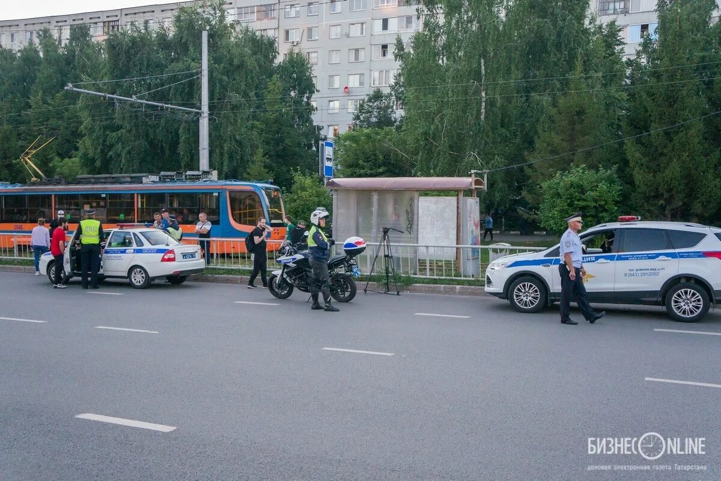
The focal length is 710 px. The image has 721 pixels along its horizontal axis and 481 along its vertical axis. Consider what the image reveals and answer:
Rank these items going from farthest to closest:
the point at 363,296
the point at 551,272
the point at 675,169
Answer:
the point at 675,169
the point at 363,296
the point at 551,272

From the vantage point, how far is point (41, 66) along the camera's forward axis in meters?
65.2

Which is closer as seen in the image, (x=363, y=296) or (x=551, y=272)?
(x=551, y=272)

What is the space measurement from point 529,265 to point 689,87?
20.1 metres

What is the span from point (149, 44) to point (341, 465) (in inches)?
1533

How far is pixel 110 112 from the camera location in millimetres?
40188

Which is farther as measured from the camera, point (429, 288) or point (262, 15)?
point (262, 15)

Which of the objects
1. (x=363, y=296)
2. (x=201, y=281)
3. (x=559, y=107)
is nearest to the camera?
(x=363, y=296)

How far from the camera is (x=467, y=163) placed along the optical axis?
1479 inches

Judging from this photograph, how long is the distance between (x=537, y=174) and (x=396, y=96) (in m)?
29.7

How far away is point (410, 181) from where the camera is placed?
18641mm

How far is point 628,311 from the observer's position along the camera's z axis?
13344 millimetres

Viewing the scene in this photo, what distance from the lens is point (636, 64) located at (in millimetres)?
40781

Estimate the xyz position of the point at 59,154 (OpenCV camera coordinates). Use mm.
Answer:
(-25550, -7275, 60594)

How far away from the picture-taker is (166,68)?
3903 cm

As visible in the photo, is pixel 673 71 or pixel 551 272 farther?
pixel 673 71

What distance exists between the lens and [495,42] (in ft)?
125

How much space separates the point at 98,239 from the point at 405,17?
54638 mm

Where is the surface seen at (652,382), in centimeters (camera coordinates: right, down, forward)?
(306, 148, 747)

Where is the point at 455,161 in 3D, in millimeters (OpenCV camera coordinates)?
(5080, -4241, 38281)

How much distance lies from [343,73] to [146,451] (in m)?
67.7

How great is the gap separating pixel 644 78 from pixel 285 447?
33994 mm

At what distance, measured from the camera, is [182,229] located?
27.0 meters
